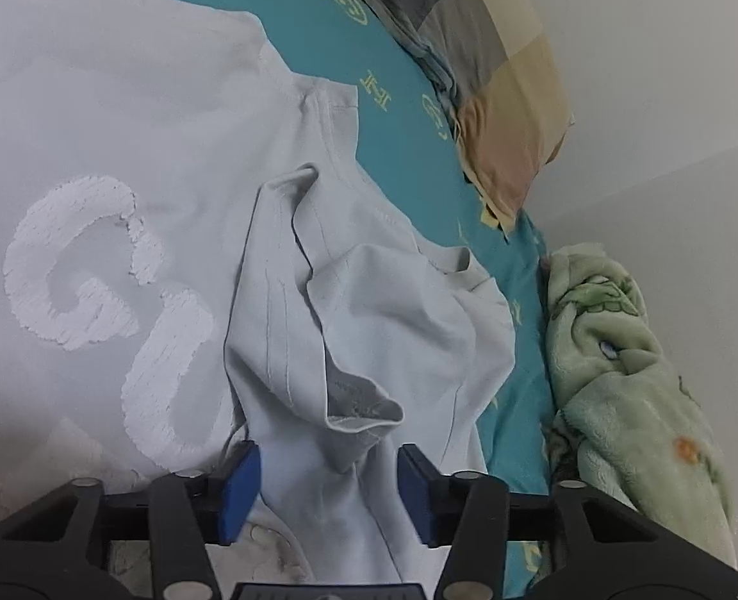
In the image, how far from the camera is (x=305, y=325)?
19.4 centimetres

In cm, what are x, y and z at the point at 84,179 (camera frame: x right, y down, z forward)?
(-8.9, -4.0, 13.0)

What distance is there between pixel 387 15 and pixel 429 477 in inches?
27.97

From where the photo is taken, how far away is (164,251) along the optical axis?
153mm

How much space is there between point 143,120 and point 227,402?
111 mm

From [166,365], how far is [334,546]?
0.099 meters

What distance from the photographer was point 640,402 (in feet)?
1.717

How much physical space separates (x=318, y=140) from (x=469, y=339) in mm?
152

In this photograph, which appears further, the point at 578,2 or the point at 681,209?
the point at 681,209

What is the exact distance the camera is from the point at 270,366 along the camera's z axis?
16.9 cm

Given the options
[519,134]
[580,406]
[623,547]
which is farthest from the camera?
[519,134]

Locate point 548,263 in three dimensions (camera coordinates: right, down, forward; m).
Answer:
(0.339, -0.073, 0.862)

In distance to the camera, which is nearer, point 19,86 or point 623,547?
point 623,547

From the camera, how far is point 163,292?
5.85 inches

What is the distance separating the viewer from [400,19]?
0.652m

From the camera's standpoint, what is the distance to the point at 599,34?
918 millimetres

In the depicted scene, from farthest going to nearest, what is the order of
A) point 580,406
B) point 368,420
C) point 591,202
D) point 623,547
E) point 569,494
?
1. point 591,202
2. point 580,406
3. point 368,420
4. point 569,494
5. point 623,547

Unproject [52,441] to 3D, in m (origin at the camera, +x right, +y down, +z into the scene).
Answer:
(-0.084, 0.036, 0.104)

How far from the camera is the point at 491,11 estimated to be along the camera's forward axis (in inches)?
28.92

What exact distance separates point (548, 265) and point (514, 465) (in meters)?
0.485

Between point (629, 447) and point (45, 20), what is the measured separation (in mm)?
608

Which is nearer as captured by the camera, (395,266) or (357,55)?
(395,266)

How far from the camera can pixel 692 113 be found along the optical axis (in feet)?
3.330
